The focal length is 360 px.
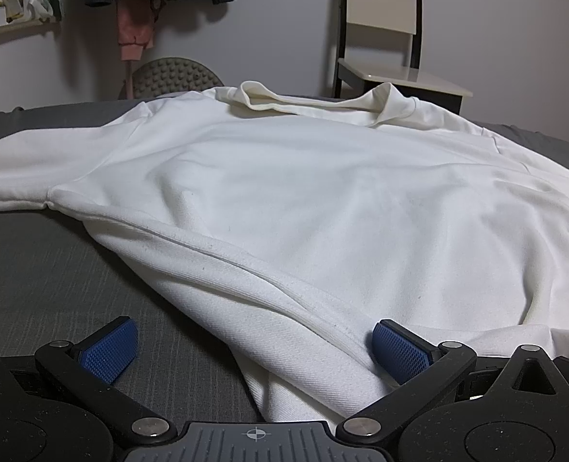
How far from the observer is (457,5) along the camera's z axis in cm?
124.8

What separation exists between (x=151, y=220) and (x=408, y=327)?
0.138 m

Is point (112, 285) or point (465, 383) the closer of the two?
point (465, 383)

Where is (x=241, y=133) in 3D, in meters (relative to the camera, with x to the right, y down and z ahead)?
(-0.036, -0.085, 0.307)

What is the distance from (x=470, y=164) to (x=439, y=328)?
0.206 m

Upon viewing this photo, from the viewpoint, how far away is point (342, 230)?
20.5cm

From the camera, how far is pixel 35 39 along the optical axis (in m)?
0.774

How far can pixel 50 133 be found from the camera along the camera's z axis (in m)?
0.259

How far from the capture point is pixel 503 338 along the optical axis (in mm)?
136

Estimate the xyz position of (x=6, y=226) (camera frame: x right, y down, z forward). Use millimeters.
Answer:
(-185, -4, 191)

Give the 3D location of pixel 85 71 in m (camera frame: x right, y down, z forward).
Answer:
(-0.754, -0.626, 1.153)

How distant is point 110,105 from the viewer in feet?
1.283

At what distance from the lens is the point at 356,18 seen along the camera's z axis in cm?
123.0

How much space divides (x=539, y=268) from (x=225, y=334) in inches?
7.56

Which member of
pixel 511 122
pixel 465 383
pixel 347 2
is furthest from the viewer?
pixel 511 122

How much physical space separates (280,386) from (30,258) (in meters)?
0.158

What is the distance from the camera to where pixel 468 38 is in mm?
1333

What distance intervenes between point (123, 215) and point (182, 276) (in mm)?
61

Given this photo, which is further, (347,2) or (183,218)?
(347,2)

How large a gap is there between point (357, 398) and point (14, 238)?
214 millimetres

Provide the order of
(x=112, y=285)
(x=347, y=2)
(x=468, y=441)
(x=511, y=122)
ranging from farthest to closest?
(x=511, y=122)
(x=347, y=2)
(x=112, y=285)
(x=468, y=441)

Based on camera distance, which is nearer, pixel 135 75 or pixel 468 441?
pixel 468 441

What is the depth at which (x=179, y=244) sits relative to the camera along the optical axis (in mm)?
166
